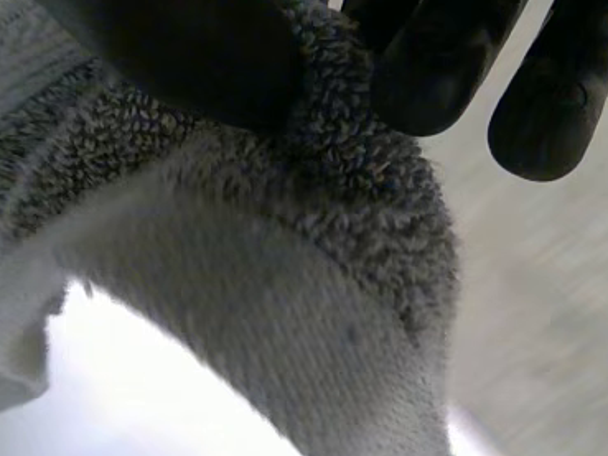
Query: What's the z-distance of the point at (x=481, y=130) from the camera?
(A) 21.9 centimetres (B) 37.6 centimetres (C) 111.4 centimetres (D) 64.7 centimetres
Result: D
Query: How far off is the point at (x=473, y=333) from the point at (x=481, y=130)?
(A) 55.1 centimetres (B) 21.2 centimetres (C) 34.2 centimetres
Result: B
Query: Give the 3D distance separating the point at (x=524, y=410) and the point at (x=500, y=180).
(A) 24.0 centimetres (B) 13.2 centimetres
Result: A
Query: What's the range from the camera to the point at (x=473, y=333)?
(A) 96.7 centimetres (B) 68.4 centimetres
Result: B
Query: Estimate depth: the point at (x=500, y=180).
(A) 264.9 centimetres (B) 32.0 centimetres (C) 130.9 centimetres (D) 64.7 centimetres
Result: D
